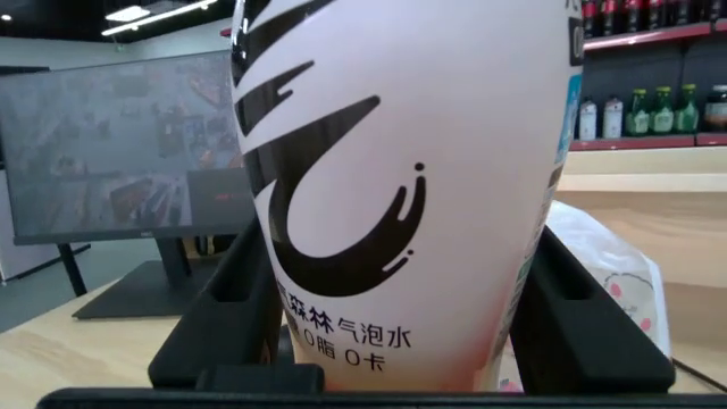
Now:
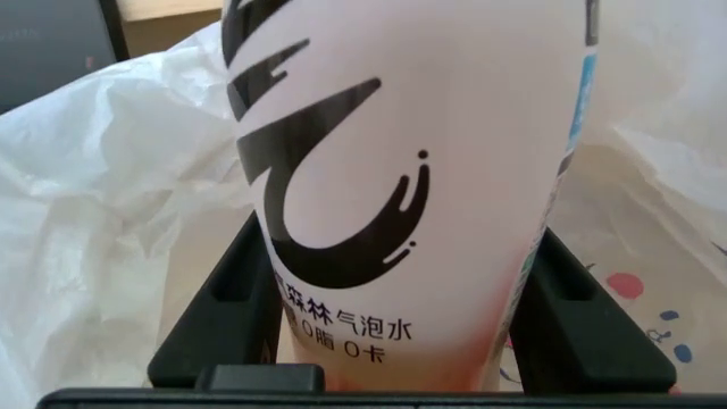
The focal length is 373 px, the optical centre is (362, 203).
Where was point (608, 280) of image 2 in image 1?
hidden
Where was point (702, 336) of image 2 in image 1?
hidden
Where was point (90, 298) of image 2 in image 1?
hidden
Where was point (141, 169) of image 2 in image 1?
hidden
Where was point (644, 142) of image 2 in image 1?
hidden
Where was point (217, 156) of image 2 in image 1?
hidden
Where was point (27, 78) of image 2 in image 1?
[250, 213]
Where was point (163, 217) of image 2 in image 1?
hidden
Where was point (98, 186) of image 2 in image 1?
hidden
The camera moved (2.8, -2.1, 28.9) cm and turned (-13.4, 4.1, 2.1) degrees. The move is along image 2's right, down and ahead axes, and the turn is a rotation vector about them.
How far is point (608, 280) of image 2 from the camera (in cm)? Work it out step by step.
Match in image 1: hidden, so can't triangulate
Depth by eye ≈ 20.8 cm
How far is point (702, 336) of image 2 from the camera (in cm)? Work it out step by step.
Match in image 1: hidden, so can't triangulate
Depth by eye ≈ 17.4 cm
